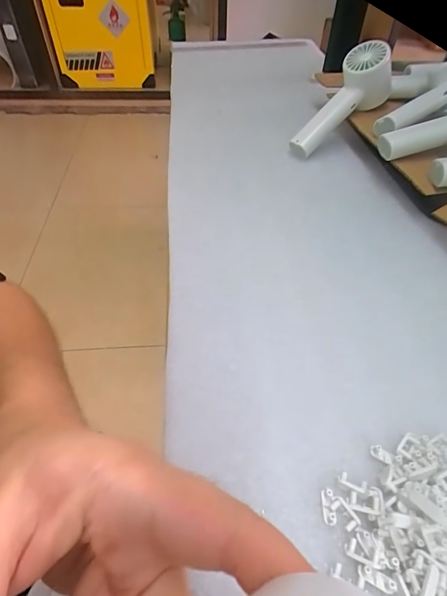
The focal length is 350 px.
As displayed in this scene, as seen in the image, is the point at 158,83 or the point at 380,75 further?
the point at 158,83

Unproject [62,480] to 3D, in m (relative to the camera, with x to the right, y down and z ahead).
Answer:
(-0.049, 0.055, 0.106)

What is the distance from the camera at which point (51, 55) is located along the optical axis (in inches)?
64.52

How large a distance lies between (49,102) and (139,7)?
734 millimetres

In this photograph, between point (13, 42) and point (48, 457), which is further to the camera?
point (13, 42)

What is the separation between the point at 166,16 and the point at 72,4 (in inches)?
21.74

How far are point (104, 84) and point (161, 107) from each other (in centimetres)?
31.7

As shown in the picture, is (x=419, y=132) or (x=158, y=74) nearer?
(x=419, y=132)

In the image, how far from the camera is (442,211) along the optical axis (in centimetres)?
35.8

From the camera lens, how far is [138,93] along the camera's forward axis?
1920 millimetres

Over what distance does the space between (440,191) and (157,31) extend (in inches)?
79.05

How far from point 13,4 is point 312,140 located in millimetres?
1690

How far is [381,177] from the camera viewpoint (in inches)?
16.52

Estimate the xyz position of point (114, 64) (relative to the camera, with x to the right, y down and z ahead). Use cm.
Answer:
(-53.6, -114.8, 172.1)

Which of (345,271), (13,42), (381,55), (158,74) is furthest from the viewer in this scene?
(158,74)

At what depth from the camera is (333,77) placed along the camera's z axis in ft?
1.86

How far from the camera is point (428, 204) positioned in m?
0.37

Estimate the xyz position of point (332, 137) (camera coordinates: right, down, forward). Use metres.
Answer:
(0.152, -0.223, 0.488)

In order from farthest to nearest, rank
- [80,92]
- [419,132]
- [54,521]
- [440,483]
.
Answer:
1. [80,92]
2. [419,132]
3. [440,483]
4. [54,521]

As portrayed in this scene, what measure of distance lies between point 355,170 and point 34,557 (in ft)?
1.59

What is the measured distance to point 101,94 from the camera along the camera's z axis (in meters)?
1.87

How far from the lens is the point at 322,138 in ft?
1.61

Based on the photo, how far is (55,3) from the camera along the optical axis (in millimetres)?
1419
